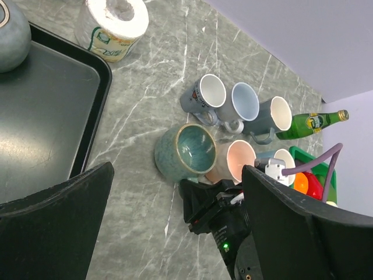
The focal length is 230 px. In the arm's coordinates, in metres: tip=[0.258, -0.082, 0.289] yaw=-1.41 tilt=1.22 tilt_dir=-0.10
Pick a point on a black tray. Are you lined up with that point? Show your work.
Black tray: at (40, 111)
Spot straight below the gripper: (83, 186)
Gap right in the picture ~ -0.078 m
Gap up in the picture ~ 0.112 m
Picture right, in the arm's axes = (cos(yaw), sin(yaw)) = (cos(-1.41), sin(-1.41)) = (0.160, -0.987)
Picture up, in the arm's axes = (-sin(yaw), cos(yaw)) = (0.987, 0.160)
Move = gap right * picture right + gap up * picture up = -0.078 * (0.160, -0.987) + 0.112 * (0.987, 0.160) = (0.098, 0.095) m
New position = tip + move = (0.258, -0.082) + (0.098, 0.095) = (0.356, 0.013) m
Length of the move = sqrt(0.098**2 + 0.095**2) = 0.136 m
Lined up (within 0.02 m)? 0.136 >= 0.02, so no
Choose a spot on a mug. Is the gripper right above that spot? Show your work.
Mug: at (186, 150)
Spot straight below the gripper: (83, 186)
Gap right in the picture ~ 0.182 m
Gap up in the picture ~ 0.080 m
Picture right, in the arm's axes = (cos(yaw), sin(yaw)) = (cos(-1.41), sin(-1.41)) = (0.160, -0.987)
Picture up, in the arm's axes = (-sin(yaw), cos(yaw)) = (0.987, 0.160)
Move = gap right * picture right + gap up * picture up = 0.182 * (0.160, -0.987) + 0.080 * (0.987, 0.160) = (0.108, -0.167) m
New position = tip + move = (0.258, -0.082) + (0.108, -0.167) = (0.366, -0.249) m
Length of the move = sqrt(0.108**2 + (-0.167)**2) = 0.199 m
Lined up (within 0.02 m)? 0.199 >= 0.02, so no
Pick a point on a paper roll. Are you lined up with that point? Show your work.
Paper roll: at (113, 26)
Spot straight below the gripper: (83, 186)
Gap right in the picture ~ -0.007 m (as if seen from straight overhead; perspective puts the point's pixel right of the landing spot)
Gap up in the picture ~ 0.237 m
Picture right, in the arm's axes = (cos(yaw), sin(yaw)) = (cos(-1.41), sin(-1.41)) = (0.160, -0.987)
Picture up, in the arm's axes = (-sin(yaw), cos(yaw)) = (0.987, 0.160)
Move = gap right * picture right + gap up * picture up = -0.007 * (0.160, -0.987) + 0.237 * (0.987, 0.160) = (0.233, 0.045) m
New position = tip + move = (0.258, -0.082) + (0.233, 0.045) = (0.491, -0.037) m
Length of the move = sqrt(0.233**2 + 0.045**2) = 0.237 m
Lined up (within 0.02 m)? 0.237 >= 0.02, so no
